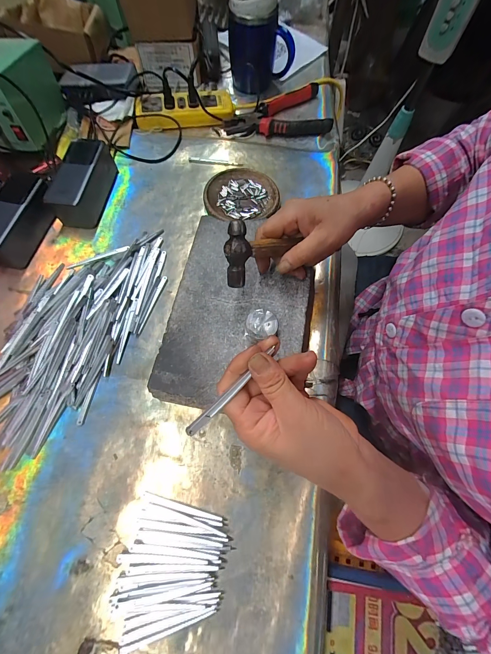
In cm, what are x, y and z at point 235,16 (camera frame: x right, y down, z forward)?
(-1.6, -51.5, 45.9)

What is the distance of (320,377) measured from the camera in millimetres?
345

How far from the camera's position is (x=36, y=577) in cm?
27.4

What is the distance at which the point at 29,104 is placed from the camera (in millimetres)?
389

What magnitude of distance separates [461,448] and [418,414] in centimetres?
4.1

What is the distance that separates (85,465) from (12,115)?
48.9 centimetres

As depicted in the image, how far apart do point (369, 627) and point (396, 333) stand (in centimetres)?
54.7

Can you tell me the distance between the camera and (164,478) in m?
0.310

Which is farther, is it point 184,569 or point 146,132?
point 146,132

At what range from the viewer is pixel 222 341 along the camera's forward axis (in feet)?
1.005

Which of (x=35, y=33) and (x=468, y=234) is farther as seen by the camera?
(x=35, y=33)

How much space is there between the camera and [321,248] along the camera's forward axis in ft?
0.954

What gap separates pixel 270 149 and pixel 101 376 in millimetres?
458

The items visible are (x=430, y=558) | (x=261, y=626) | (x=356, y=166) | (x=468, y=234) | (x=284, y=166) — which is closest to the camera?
(x=430, y=558)

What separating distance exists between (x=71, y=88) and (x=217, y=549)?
0.746m

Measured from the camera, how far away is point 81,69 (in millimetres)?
498

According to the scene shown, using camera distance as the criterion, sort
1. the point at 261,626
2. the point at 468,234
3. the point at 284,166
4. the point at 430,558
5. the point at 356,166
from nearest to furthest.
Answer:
the point at 430,558 < the point at 468,234 < the point at 261,626 < the point at 284,166 < the point at 356,166

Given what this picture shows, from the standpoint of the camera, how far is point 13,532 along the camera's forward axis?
288 mm

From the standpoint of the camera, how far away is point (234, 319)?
31.6 cm

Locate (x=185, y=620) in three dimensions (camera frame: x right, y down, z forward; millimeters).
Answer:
(-57, 277, 262)

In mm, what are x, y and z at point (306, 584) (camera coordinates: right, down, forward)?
(60, 253, 272)

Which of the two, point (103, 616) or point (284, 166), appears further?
point (284, 166)

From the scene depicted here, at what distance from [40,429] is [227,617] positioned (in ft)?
0.906
